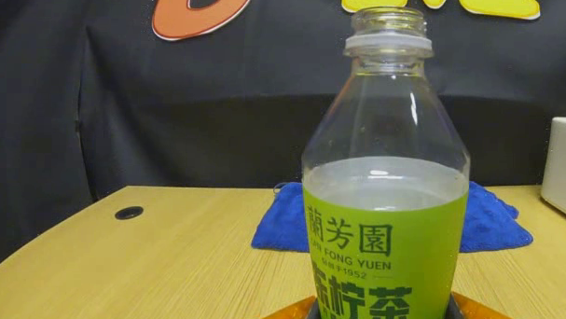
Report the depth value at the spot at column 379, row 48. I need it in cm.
8.7 cm.
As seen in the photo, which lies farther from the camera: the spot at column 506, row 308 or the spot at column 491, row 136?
The spot at column 491, row 136.
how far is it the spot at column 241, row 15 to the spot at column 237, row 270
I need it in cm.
46.3 cm.
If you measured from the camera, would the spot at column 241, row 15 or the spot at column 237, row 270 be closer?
The spot at column 237, row 270.
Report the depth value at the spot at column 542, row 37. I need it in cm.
30.7 cm.
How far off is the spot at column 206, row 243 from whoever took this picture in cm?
33.4 cm.
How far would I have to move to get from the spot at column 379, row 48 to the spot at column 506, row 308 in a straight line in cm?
22.5 cm.
